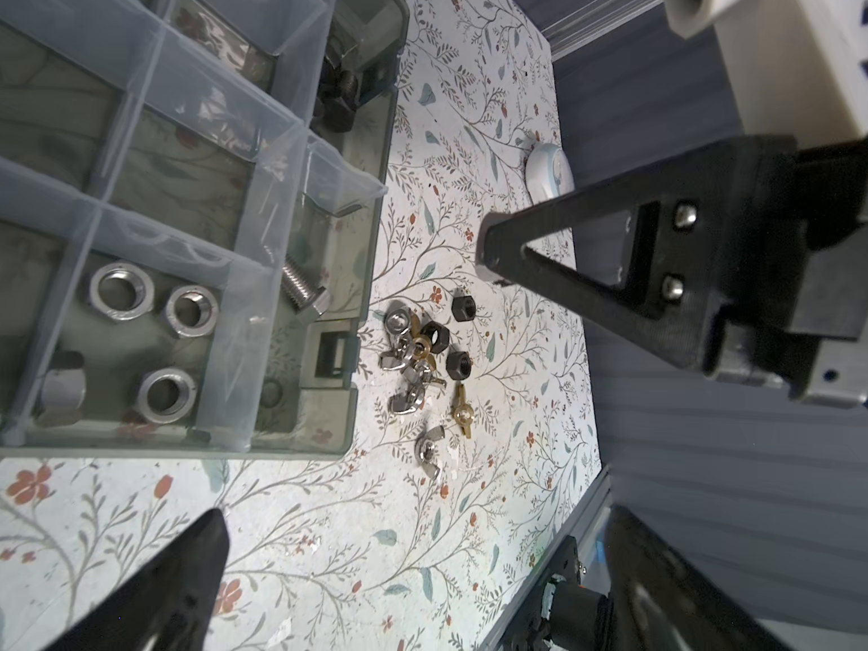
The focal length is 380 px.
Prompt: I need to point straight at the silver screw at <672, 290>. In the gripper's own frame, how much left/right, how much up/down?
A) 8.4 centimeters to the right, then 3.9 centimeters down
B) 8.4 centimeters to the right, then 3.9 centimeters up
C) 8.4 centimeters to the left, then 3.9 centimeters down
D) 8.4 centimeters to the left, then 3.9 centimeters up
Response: B) 8.4 centimeters to the right, then 3.9 centimeters up

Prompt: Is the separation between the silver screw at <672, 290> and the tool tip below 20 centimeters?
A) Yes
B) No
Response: A) Yes

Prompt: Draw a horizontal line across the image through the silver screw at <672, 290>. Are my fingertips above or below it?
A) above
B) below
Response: B) below

